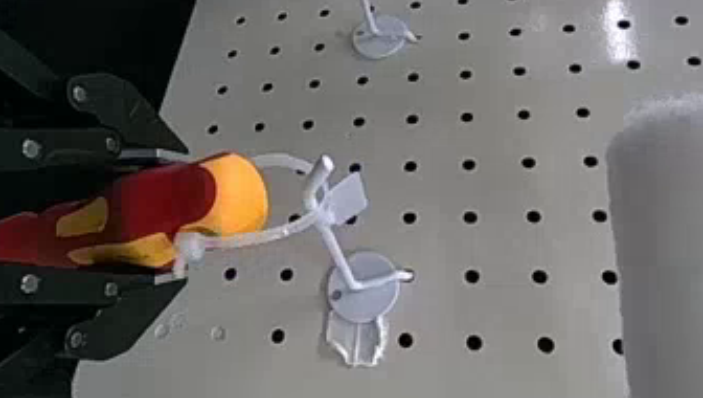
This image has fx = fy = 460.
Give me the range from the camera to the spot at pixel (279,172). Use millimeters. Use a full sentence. The distance from the camera to the spot at pixel (279,172) is 249 mm.
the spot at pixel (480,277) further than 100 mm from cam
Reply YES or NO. YES.
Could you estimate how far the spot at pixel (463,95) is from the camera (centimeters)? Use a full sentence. Relative to the camera, the spot at pixel (463,95) sits at a depth of 24.8 cm.
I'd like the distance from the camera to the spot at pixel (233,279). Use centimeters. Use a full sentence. The depth of the spot at pixel (233,279) is 22.8 cm.
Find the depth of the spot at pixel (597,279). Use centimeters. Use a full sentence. The range from the camera to the spot at pixel (597,279) is 19.0 cm.
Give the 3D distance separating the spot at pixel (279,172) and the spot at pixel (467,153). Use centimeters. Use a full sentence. The 3D distance between the spot at pixel (279,172) and the spot at pixel (467,153) comes to 10.0 cm.
